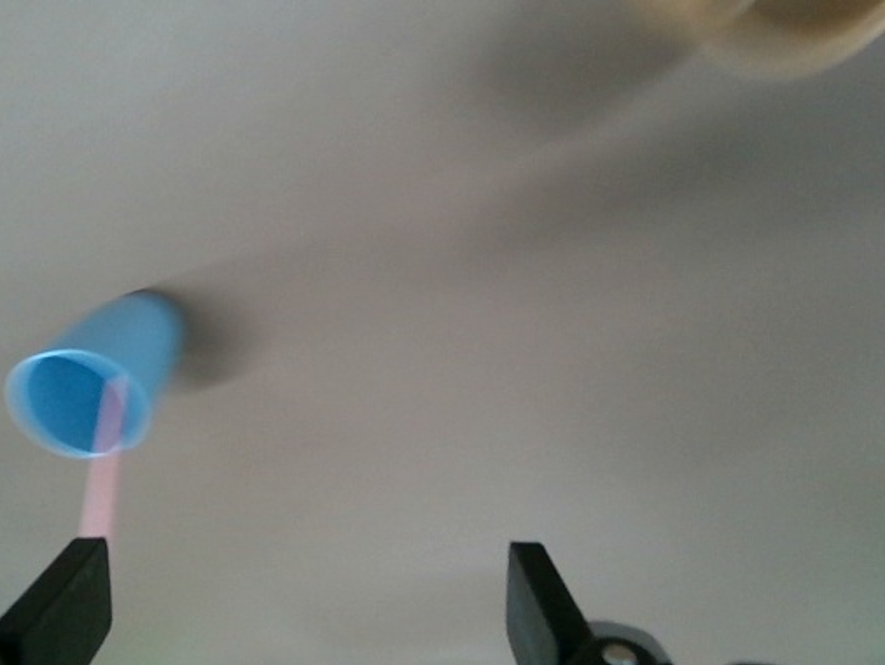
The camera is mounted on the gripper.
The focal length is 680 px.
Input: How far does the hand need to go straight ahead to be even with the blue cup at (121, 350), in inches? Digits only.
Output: 10.1
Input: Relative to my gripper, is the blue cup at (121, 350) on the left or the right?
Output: left
